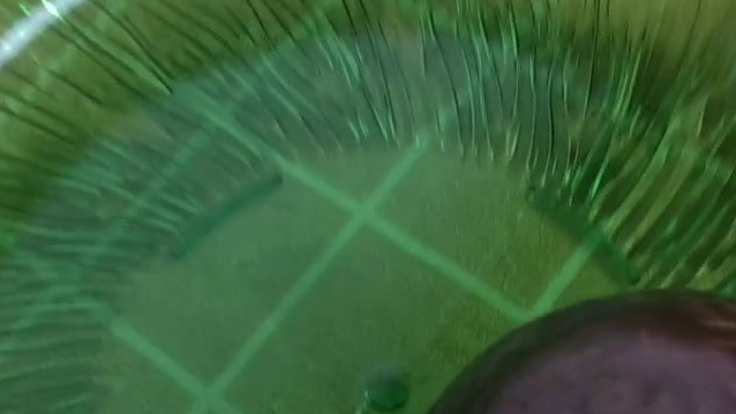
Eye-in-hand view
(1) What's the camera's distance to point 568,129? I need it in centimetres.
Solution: 22.7 cm
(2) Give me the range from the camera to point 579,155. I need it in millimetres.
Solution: 224 mm
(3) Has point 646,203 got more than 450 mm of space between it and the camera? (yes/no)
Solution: No
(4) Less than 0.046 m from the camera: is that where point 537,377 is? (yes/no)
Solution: No
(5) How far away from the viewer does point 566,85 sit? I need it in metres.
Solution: 0.231 m
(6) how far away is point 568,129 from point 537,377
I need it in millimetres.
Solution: 127 mm
